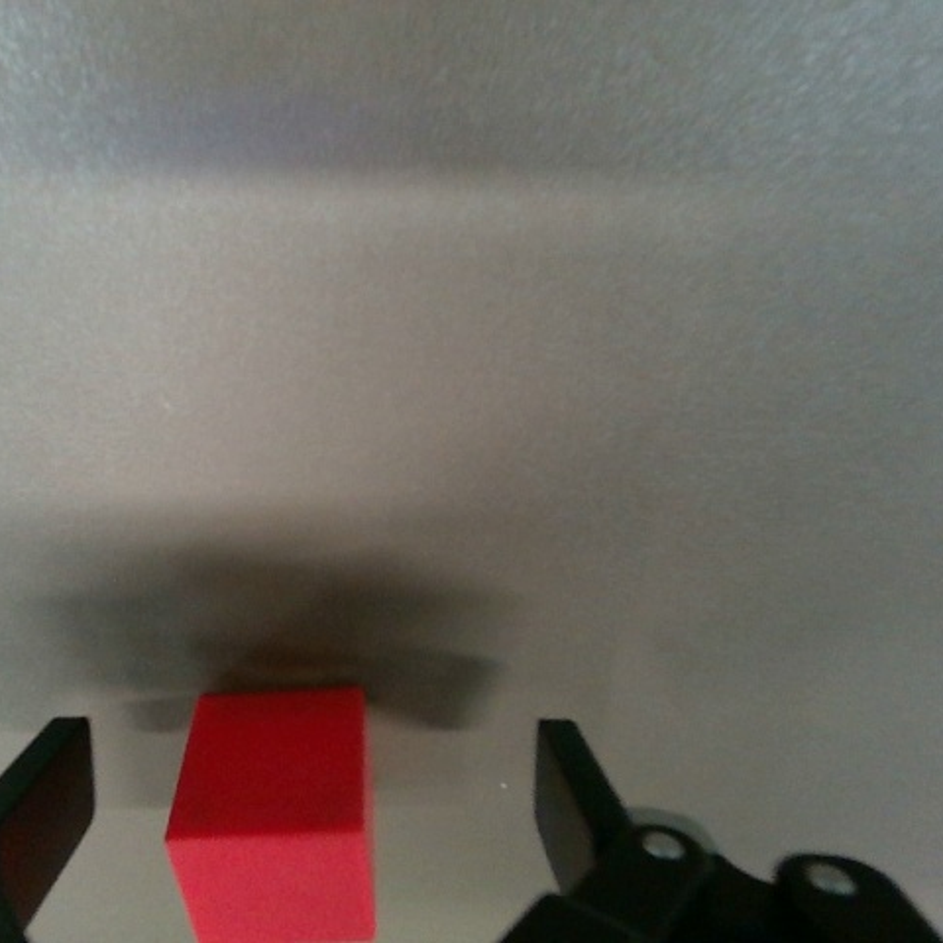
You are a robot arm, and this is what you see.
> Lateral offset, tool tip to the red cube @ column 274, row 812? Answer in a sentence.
The left/right gap between the gripper fingers and the red cube @ column 274, row 812 measures 0.2 inches left.
